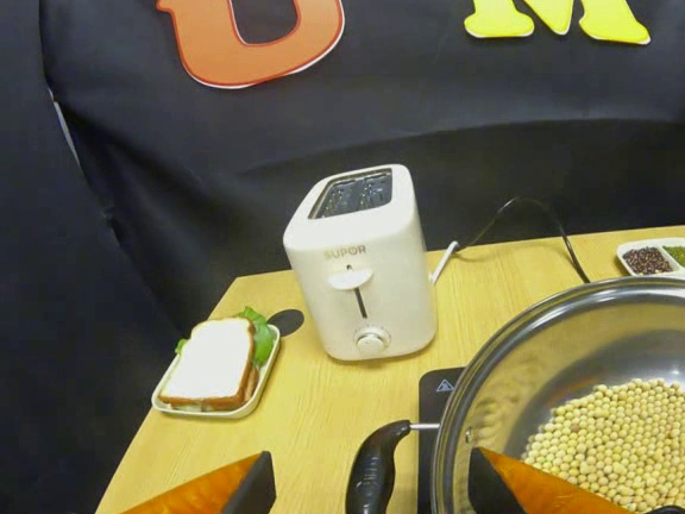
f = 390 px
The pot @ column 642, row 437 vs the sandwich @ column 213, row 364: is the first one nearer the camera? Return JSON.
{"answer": true}
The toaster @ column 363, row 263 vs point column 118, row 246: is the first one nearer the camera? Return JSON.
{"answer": true}
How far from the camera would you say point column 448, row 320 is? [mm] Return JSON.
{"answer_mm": 385}
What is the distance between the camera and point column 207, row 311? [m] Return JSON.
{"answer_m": 0.682}
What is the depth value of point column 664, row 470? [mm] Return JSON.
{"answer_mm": 123}
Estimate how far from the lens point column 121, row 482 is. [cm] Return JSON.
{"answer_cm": 25.9}
